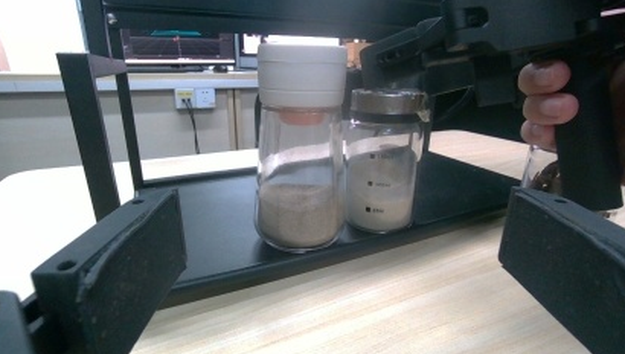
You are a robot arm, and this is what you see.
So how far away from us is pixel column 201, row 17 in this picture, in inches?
That's 14.2 inches.

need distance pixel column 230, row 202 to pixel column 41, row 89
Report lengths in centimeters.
~164.5 centimeters

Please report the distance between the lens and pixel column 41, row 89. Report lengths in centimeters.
It's roughly 149.2 centimeters from the lens.

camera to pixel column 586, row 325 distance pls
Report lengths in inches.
It's roughly 2.7 inches from the lens.

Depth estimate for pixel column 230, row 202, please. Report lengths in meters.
It's about 0.388 meters away.

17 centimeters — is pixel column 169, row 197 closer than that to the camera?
yes

